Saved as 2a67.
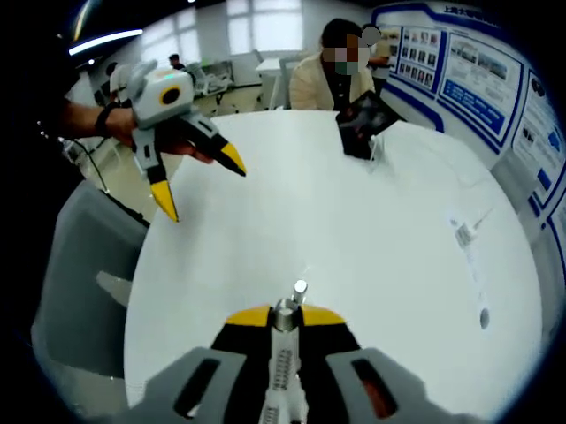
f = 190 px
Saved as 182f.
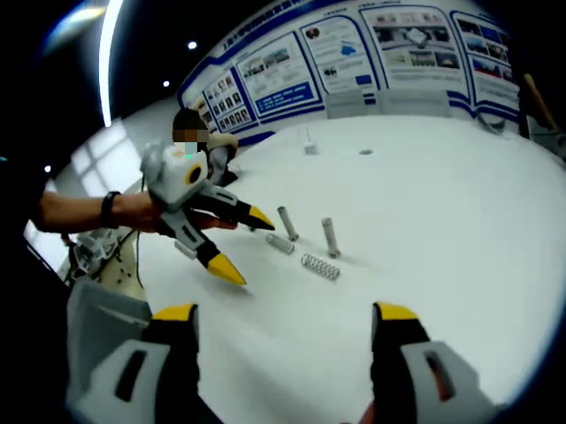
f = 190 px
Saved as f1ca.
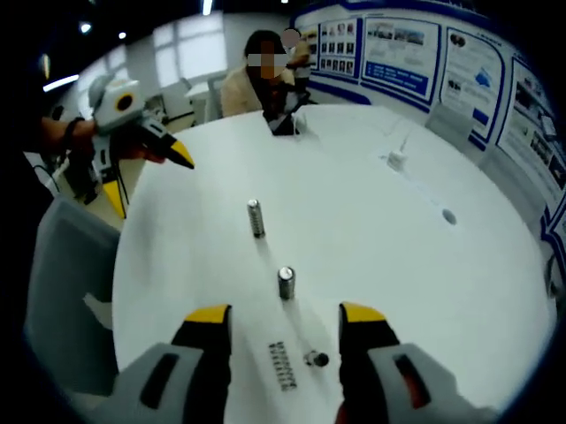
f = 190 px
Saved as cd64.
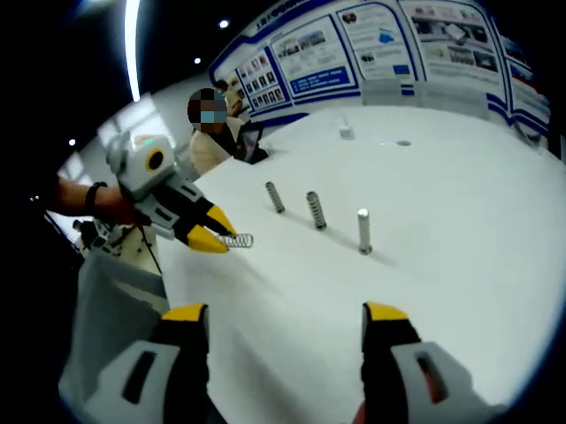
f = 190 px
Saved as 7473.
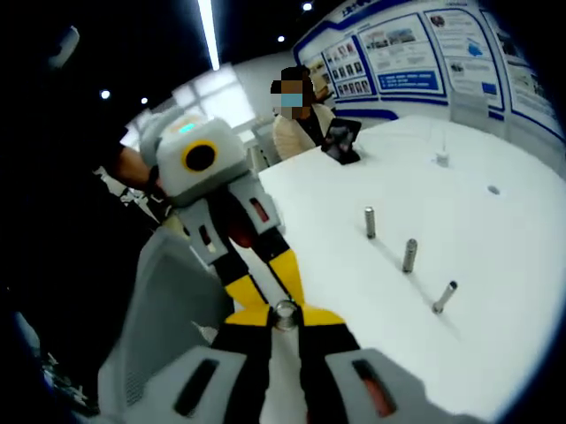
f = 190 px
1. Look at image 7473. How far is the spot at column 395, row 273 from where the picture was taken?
about 0.219 m
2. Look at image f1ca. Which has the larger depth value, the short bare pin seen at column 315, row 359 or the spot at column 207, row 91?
the spot at column 207, row 91
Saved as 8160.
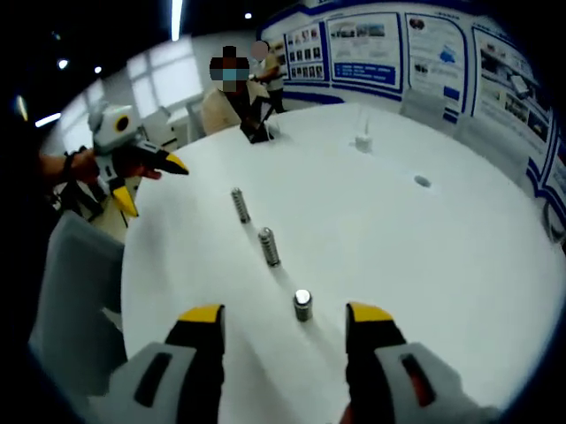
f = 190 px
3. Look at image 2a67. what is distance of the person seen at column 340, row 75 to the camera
about 0.590 m
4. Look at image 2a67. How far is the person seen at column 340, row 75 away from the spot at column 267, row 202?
about 0.706 m
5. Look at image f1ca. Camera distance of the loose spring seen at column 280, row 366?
about 0.137 m
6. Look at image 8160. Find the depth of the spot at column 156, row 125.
about 3.017 m
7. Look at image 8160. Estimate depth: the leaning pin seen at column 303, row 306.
about 0.132 m
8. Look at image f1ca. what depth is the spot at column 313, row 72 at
about 2.815 m
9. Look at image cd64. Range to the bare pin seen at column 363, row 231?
about 0.182 m
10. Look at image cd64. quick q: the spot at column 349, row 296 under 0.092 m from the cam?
no
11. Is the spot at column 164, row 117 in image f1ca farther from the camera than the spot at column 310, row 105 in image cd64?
no
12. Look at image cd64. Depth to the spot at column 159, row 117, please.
about 3.063 m
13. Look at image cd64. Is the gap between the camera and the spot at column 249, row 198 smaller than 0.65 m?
yes
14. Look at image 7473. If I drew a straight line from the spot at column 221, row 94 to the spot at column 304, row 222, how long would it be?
about 4.481 m
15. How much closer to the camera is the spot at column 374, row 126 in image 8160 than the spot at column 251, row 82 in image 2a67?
2.721 m
